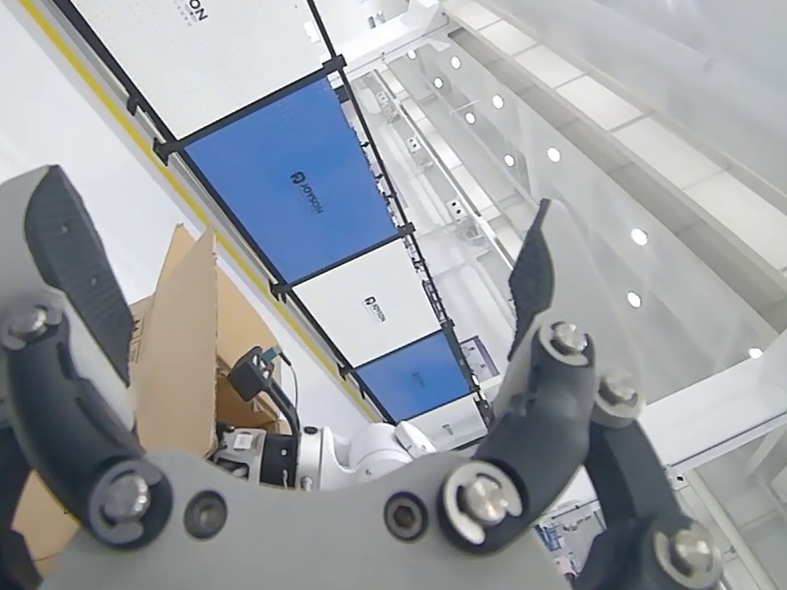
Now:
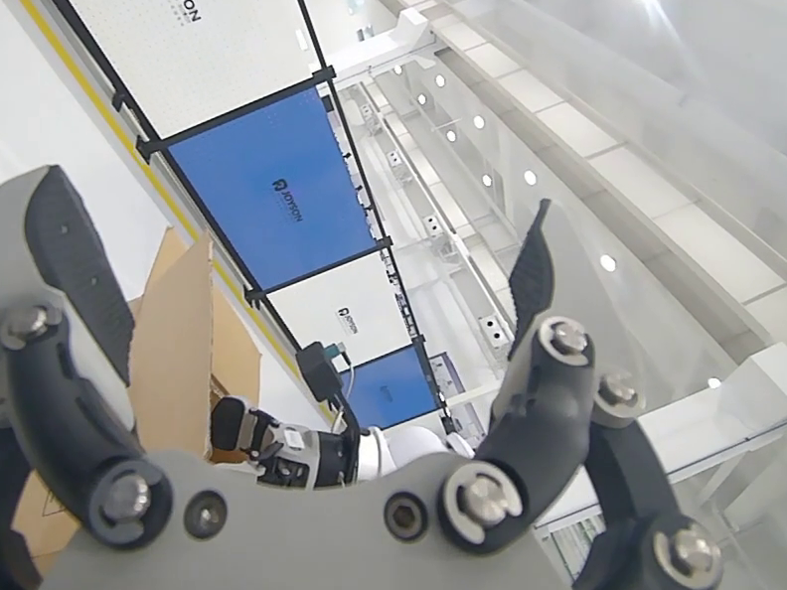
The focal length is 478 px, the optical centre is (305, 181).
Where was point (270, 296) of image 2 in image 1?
[296, 289]
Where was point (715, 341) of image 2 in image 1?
[755, 310]
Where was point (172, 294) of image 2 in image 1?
[180, 290]
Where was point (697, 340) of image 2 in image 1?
[735, 310]
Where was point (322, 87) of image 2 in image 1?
[333, 78]
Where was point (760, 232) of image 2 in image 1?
out of view
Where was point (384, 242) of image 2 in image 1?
[406, 229]
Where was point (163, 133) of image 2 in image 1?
[179, 134]
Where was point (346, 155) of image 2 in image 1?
[364, 144]
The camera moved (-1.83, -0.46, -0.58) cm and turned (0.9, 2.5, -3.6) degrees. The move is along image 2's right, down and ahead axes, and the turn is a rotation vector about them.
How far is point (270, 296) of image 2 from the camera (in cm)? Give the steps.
Match in image 1: (296, 289)
Lens distortion: small
Without the rotation = (296, 289) rotated by (-0.9, -2.5, 3.6) degrees = (268, 296)
Parallax in x = 268 − 270 = -2 px, too small to triangulate
Estimated depth ≈ 362.6 cm
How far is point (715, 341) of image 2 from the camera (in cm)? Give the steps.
Match in image 1: (755, 310)
Lens distortion: too large to triangulate
Estimated depth ≈ 615.7 cm
